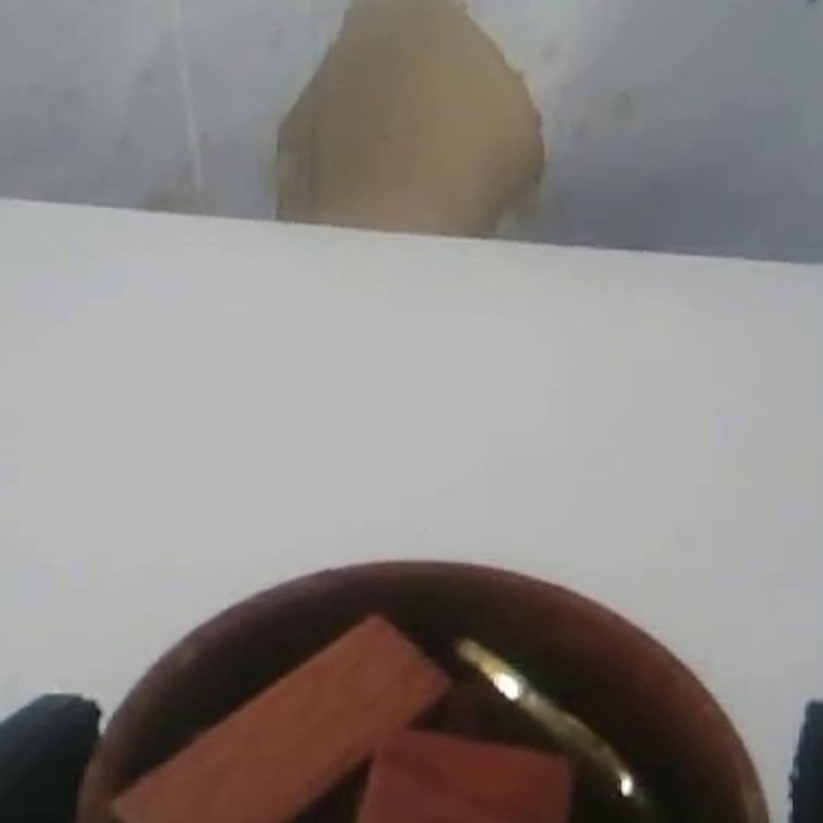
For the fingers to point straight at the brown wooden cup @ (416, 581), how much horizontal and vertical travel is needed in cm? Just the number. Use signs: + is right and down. [-0.3, -1.7]
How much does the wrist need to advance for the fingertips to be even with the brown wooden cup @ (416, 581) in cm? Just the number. 1.1
